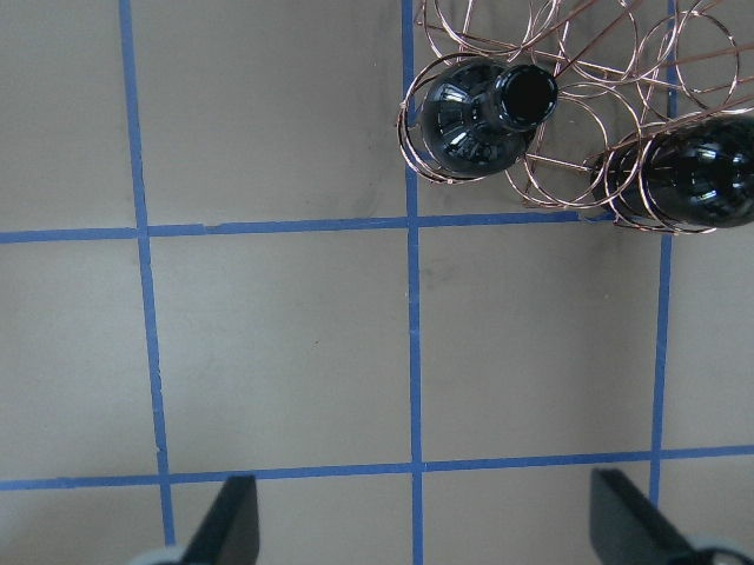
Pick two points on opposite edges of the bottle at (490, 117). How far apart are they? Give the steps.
Physical size ≈ 7.1 cm
Opposite edges: (434, 79), (529, 143)
Size in the image = √((529 − 434)² + (143 − 79)²) = 115 px
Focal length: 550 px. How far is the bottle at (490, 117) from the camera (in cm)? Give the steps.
Distance from the camera = focal length × physical size / size in the image = 550 × 7.1 / 115 = 34.0 cm
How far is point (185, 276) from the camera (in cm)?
50.1
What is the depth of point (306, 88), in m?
0.48
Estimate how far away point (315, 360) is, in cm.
51.7
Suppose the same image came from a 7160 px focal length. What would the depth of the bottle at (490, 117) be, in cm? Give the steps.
Distance from the camera = focal length × physical size / size in the image = 7160 × 7.1 / 115 = 442.1 cm
